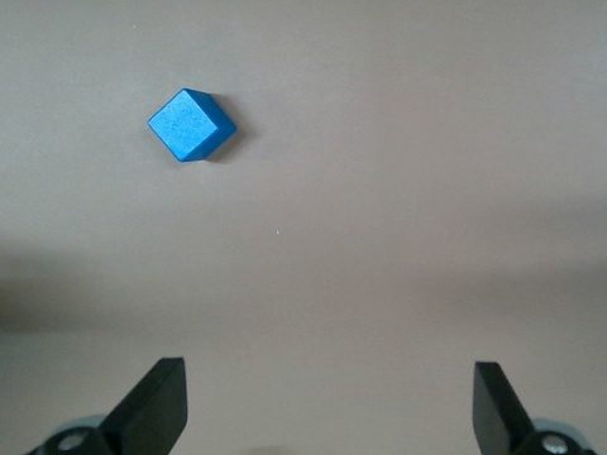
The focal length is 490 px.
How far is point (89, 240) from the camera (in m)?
0.508
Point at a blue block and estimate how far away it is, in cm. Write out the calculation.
Pixel: (194, 125)
Opposite edges: (166, 147), (217, 104)
Span in pixels = sqrt((217 - 166)^2 + (147 - 104)^2) = 67 px
Real span ≈ 6.3 cm
Distance from the camera = focal length * real span / span in pixels = 490 * 6.3 / 67 = 46.1 cm
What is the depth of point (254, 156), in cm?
48.6
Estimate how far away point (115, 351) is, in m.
0.522
